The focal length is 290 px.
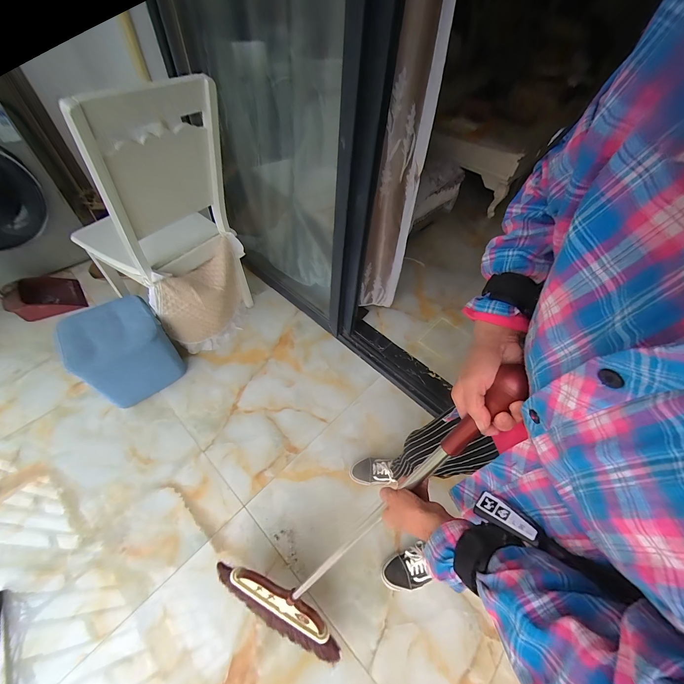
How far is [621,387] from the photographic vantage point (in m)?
0.165

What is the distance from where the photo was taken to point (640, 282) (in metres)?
0.161

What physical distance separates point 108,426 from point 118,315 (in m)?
0.422

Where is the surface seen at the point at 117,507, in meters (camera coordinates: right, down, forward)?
(-0.745, 0.547, 0.966)

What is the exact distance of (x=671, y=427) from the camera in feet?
0.467

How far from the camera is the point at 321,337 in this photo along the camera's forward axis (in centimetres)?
144.4

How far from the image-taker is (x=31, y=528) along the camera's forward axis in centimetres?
144.6

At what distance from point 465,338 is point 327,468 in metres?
0.877

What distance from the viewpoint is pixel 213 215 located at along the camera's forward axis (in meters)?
1.151

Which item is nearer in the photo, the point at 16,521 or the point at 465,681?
the point at 465,681

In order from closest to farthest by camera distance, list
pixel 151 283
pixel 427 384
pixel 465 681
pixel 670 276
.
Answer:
pixel 670 276, pixel 465 681, pixel 151 283, pixel 427 384

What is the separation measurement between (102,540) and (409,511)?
105.6 centimetres

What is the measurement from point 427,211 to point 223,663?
7.081 ft

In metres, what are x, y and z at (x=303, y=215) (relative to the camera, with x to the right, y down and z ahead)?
(-0.166, -0.549, 1.268)

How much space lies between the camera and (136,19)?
1.226m

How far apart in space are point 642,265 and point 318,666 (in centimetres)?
109.0

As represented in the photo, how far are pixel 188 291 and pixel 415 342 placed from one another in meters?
1.004

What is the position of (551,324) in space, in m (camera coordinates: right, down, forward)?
(0.157, -0.013, 0.218)

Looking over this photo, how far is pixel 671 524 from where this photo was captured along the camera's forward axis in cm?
14.2

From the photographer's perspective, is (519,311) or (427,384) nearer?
(519,311)

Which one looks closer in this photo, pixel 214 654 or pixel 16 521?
pixel 214 654

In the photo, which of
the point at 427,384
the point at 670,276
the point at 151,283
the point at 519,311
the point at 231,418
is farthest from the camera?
the point at 427,384

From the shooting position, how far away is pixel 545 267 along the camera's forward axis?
32.3 cm
